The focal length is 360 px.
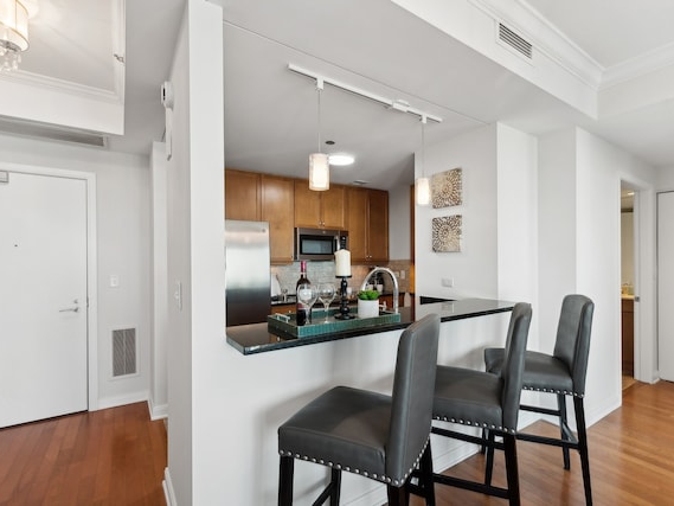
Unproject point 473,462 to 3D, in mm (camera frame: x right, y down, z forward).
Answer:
(898, 1377, 2294)

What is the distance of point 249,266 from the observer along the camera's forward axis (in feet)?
11.7

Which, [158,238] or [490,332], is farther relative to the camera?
[158,238]

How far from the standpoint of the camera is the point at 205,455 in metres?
1.43

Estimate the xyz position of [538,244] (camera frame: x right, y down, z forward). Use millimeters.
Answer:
(1685, -69, 2891)

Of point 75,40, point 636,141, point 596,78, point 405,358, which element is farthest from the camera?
point 636,141

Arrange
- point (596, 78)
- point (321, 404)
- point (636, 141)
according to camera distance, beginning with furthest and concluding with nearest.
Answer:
point (636, 141)
point (596, 78)
point (321, 404)

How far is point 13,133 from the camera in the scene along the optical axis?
117 inches

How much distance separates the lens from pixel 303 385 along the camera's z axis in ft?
5.50

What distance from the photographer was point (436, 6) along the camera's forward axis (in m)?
1.53

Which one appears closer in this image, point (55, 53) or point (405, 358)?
point (405, 358)

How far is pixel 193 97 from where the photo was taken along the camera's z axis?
141 cm

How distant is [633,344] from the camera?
395cm

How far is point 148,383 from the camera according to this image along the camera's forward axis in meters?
3.55

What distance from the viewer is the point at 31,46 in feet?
7.09

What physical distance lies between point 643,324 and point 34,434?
19.2 feet

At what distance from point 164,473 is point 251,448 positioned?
3.88ft

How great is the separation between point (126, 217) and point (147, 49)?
2.17 meters

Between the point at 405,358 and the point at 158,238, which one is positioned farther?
the point at 158,238

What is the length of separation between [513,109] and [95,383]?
13.6 feet

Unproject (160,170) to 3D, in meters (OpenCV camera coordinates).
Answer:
(-1.51, -0.71, 3.14)

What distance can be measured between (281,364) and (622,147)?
11.8 ft

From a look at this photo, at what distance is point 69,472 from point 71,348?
1.22 meters
